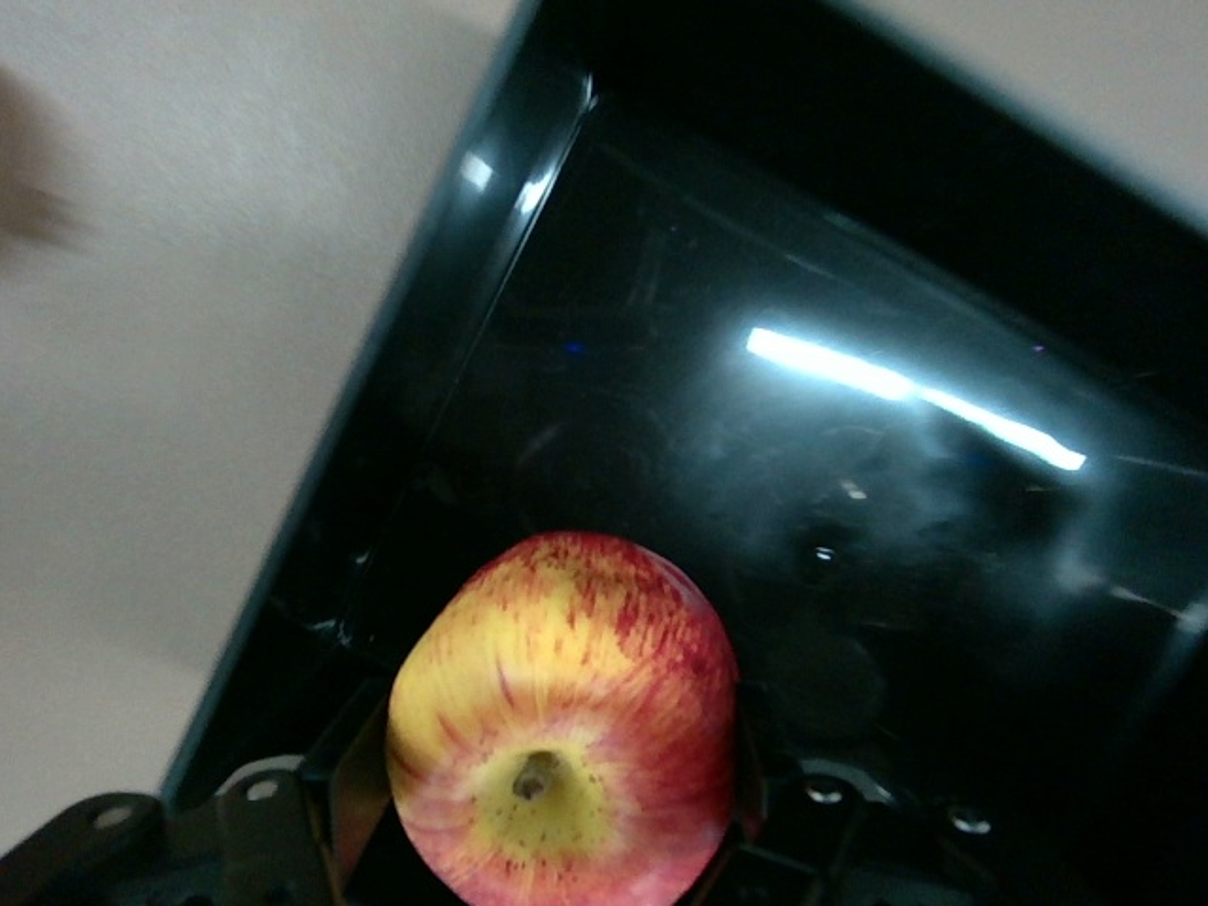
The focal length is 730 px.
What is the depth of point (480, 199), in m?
0.18
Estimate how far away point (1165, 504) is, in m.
0.27
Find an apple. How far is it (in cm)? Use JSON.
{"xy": [563, 727], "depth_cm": 12.4}
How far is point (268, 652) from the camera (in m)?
0.19
